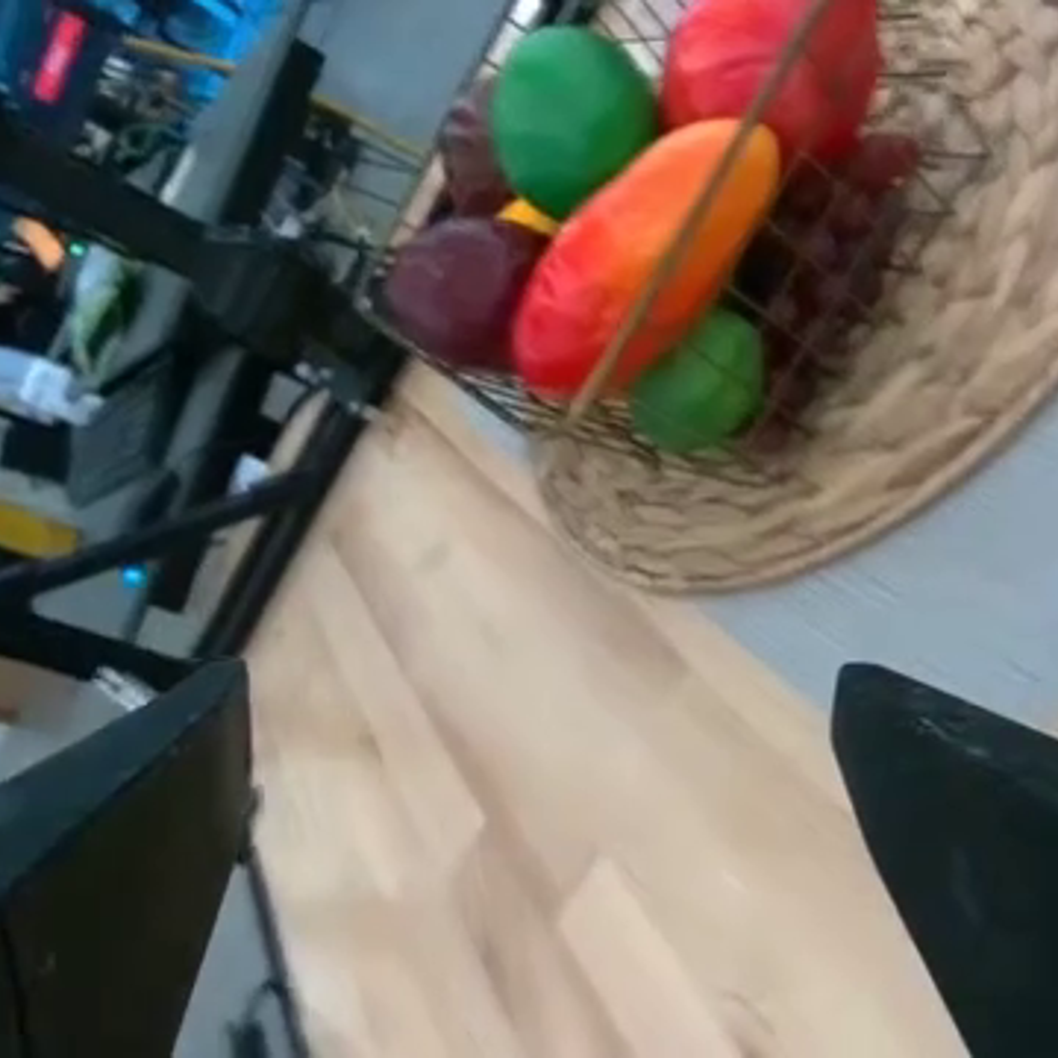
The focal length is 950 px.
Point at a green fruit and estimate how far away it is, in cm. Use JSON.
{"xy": [700, 386], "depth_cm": 37.0}
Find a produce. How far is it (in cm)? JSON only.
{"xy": [609, 245], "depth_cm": 33.5}
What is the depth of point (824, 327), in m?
0.42
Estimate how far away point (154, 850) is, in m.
0.08
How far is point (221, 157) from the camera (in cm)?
113.0
